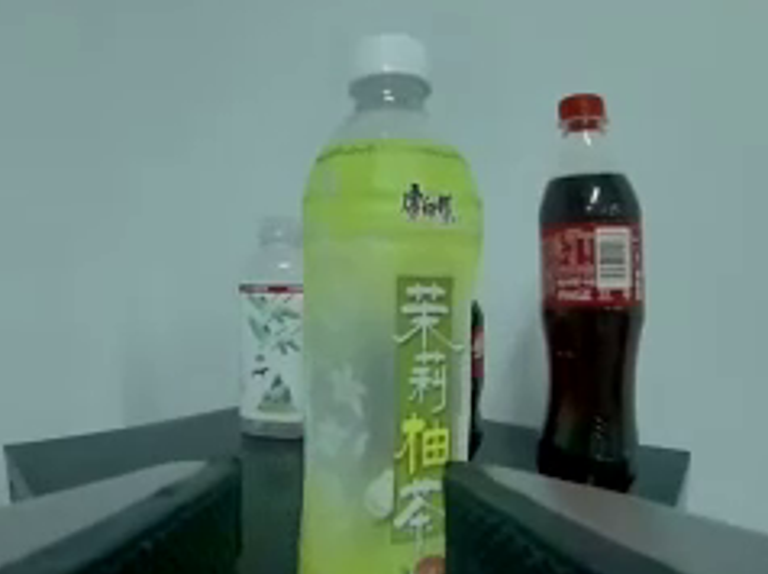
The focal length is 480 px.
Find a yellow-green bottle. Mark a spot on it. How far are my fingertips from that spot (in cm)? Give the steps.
Where the fingertips would meet: pixel (304, 452), depth ≈ 10.7 cm
Yellow-green bottle: pixel (388, 362), depth ≈ 14.5 cm
Ahead = object depth - fingertip depth = 14.5 - 10.7 = 3.8 cm
Right of the fingertips ≈ 2.3 cm
Down from the fingertips ≈ -1.1 cm
Total distance = √(ahead² + right² + down²) = √(3.8² + 2.3² + (-1.1)²) = 4.6 cm
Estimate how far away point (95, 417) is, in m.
0.911
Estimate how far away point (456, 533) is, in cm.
10.0
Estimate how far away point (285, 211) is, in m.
0.661
